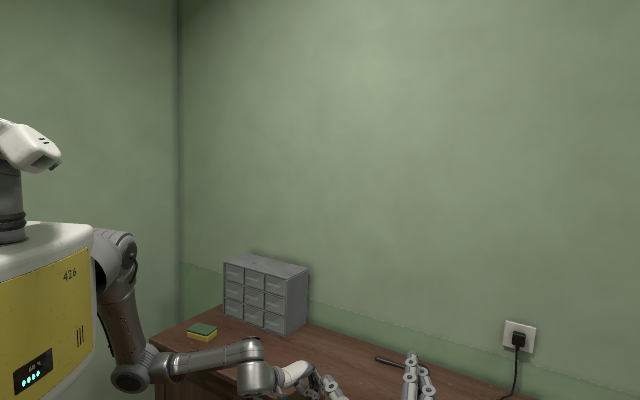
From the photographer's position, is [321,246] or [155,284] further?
[155,284]

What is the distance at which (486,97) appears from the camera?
1.114m

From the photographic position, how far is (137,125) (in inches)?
64.76

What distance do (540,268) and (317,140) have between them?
0.867 m

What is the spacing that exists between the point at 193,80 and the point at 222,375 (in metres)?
1.300

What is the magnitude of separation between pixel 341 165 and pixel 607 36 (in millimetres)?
851

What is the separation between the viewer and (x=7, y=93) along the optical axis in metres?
1.234

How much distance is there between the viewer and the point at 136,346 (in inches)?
37.33

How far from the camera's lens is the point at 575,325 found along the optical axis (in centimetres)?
105.8

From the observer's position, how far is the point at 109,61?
1508 mm

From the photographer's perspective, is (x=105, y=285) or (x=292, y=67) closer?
(x=105, y=285)

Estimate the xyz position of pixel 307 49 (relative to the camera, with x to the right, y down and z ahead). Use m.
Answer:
(-0.048, -0.581, 1.410)

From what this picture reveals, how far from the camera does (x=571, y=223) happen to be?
103.7cm

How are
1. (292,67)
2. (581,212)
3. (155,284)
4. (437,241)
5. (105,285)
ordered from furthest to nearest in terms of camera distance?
(155,284)
(292,67)
(437,241)
(581,212)
(105,285)

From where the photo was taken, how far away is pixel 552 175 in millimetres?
1048

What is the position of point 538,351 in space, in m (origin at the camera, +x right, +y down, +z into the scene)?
(0.666, 0.462, 1.113)

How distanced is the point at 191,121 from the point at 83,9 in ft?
1.919

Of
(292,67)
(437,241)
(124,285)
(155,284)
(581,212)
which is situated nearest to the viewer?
(124,285)

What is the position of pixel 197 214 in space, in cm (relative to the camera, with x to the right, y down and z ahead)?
(-61.1, 7.2, 182.3)

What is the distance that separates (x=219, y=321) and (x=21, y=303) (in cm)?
102.1

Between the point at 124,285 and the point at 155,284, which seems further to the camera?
the point at 155,284

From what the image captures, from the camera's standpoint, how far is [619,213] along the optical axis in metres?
0.980

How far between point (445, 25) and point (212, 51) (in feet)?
3.372
